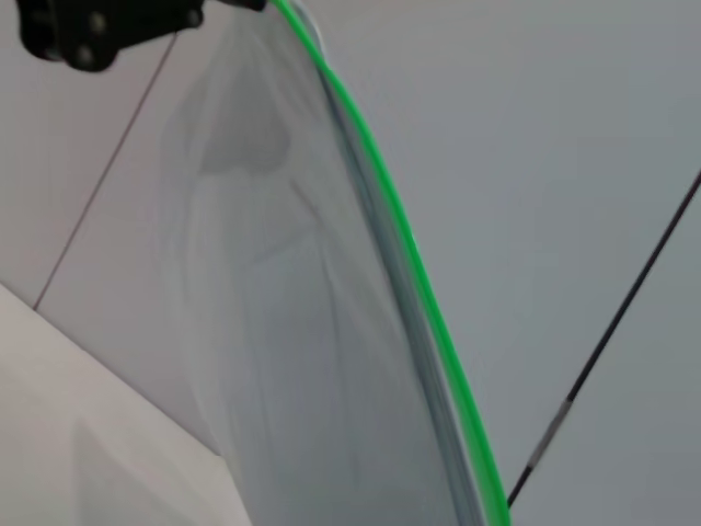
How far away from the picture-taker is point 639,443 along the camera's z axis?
36.5cm

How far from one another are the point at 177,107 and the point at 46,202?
0.502ft

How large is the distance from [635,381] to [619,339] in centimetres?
2.5

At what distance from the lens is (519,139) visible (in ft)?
1.34

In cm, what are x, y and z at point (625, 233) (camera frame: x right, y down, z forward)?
(15.3, -1.7, 38.1)

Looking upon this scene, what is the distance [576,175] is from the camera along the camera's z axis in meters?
0.39

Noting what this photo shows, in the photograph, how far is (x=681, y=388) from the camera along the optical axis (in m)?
0.36

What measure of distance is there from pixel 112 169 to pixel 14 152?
113mm

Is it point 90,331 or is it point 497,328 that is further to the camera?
point 90,331

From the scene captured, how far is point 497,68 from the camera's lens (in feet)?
1.37

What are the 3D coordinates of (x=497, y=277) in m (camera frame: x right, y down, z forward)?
(0.085, 0.008, 0.404)

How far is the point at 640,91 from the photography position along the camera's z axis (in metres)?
0.39

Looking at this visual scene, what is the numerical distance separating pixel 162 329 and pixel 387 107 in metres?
0.24

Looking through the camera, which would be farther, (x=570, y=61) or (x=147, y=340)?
(x=147, y=340)

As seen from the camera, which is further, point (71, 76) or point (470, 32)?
point (71, 76)

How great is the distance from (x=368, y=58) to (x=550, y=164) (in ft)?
0.47

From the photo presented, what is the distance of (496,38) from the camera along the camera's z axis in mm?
419

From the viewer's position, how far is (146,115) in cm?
53.7

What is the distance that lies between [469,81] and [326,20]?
11.6 centimetres

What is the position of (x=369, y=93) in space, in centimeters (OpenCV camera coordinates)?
(0.8, -11.6, 44.9)

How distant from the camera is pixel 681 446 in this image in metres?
0.36
